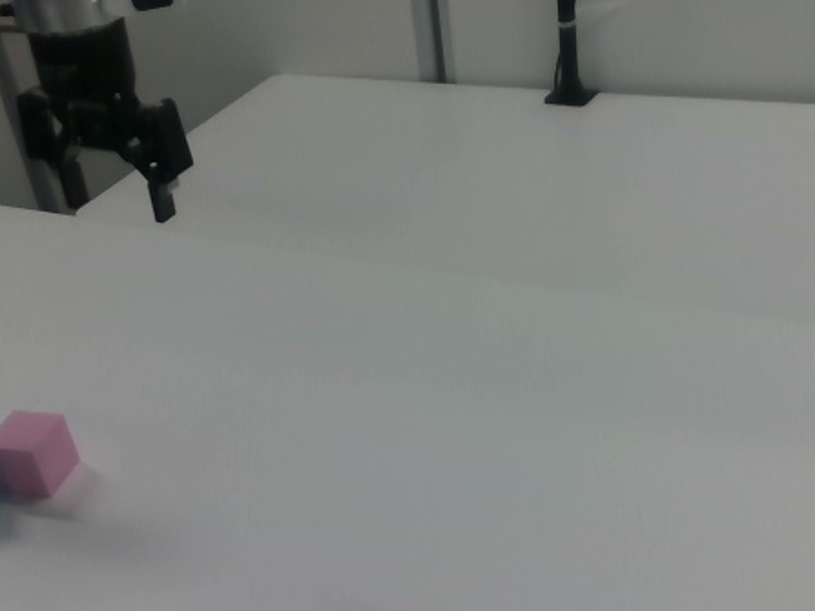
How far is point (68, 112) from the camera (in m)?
0.909
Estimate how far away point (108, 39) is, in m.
0.856
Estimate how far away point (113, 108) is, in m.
0.887
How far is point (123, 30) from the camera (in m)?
0.871
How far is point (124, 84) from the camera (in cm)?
88.0
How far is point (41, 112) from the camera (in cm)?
92.9
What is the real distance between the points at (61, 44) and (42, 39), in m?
0.026
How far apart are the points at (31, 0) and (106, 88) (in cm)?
8.4
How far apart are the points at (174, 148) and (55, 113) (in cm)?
10.5
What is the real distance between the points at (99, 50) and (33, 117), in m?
0.112
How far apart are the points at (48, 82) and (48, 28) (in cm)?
5.1
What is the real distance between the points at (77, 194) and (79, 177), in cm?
1.4
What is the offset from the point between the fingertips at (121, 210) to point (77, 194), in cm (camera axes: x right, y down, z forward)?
-4.1, -1.5, 1.0
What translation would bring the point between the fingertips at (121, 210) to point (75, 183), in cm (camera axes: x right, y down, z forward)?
-4.1, -2.4, 0.6
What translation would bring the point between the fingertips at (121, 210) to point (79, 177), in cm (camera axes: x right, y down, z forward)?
-3.9, -3.0, 0.9
